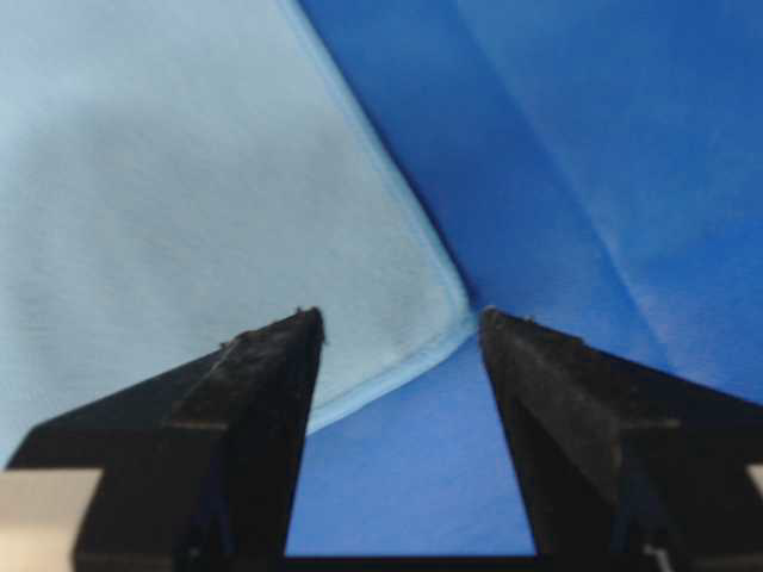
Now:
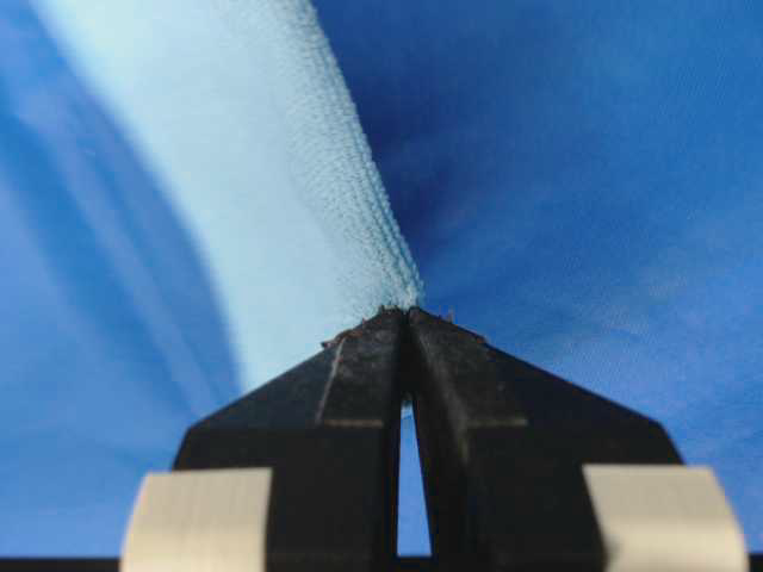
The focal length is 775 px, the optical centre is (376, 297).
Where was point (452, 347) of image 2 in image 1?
on the gripper
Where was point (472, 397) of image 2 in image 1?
on the gripper
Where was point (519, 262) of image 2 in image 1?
hidden
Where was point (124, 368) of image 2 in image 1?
out of view
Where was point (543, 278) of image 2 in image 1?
hidden
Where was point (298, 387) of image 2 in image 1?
on the gripper
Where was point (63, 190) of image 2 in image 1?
out of view
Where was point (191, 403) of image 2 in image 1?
out of view
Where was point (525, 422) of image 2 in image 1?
on the gripper
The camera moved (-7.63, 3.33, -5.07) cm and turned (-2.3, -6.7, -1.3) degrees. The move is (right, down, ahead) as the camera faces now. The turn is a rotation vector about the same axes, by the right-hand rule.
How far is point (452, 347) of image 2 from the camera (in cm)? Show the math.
In image 1: it moves with the camera, so can't triangulate
Depth by eye ≈ 12.1 cm
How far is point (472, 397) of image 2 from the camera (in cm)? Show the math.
In image 1: it moves with the camera, so can't triangulate
Depth by eye ≈ 9.8 cm
